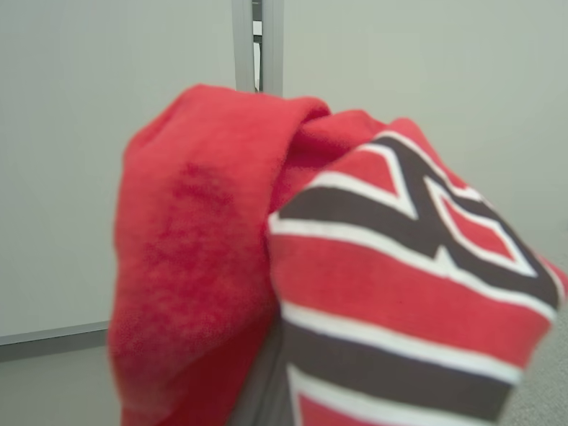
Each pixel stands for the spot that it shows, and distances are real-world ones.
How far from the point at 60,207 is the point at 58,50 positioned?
26.3cm

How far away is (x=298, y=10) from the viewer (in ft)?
1.959

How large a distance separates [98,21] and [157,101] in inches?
5.54

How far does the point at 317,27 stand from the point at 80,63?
390mm

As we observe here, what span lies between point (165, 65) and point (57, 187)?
28.1cm

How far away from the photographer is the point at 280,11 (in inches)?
23.44

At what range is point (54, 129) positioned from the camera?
1.986 ft

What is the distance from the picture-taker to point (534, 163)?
0.849 m

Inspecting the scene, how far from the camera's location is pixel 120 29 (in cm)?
56.2

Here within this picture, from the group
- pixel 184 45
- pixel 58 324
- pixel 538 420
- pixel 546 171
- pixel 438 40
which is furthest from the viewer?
pixel 546 171

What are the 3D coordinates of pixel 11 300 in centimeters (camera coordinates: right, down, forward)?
(-50.9, 16.3, 71.4)

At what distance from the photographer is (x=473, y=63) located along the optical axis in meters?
0.697

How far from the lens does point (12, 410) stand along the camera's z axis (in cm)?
65.8

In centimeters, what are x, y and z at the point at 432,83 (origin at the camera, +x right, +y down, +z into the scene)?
(31.1, -27.0, 70.0)

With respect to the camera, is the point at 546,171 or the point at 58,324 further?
the point at 546,171

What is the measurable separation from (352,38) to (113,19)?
39.6 centimetres

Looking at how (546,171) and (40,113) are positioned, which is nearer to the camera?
(40,113)

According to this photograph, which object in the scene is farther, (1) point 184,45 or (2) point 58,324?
(2) point 58,324

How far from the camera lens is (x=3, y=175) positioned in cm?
61.9

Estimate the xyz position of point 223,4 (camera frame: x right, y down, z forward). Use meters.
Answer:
(-0.098, -0.340, 0.576)

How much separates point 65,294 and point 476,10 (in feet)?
3.235

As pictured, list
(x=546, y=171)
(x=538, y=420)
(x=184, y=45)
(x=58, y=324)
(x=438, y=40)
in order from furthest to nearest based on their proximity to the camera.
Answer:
(x=546, y=171) > (x=58, y=324) > (x=438, y=40) > (x=184, y=45) > (x=538, y=420)

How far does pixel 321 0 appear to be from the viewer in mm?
596
